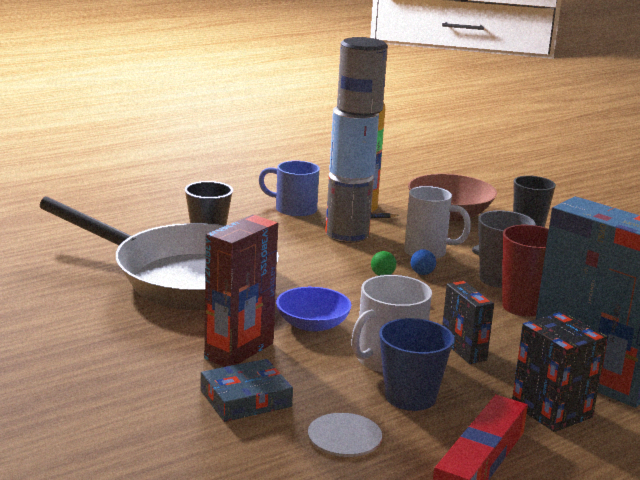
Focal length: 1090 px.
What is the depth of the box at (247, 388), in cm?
130.0
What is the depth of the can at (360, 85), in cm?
169.1
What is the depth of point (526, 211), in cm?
180.6
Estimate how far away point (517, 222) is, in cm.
169.1
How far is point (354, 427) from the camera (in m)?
1.279
